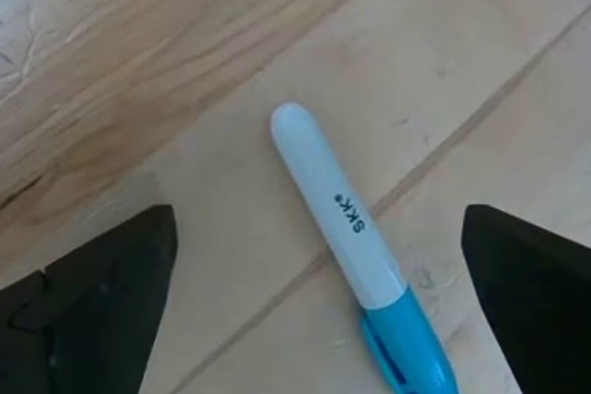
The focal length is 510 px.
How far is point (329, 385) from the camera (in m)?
0.13
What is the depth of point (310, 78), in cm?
12.2
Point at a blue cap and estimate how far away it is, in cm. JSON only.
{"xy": [410, 352], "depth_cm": 12.2}
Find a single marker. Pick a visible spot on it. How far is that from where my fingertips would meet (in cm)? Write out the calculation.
Where the fingertips would meet: pixel (324, 232), depth ≈ 11.0 cm
Single marker: pixel (345, 225), depth ≈ 11.6 cm
Ahead = object depth − fingertip depth = 11.6 − 11.0 = 0.6 cm
Right of the fingertips ≈ 0.5 cm
Down from the fingertips ≈ 0.0 cm
Total distance = √(ahead² + right² + down²) = √(0.6² + 0.5² + 0.0²) = 0.8 cm
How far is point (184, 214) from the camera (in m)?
0.11
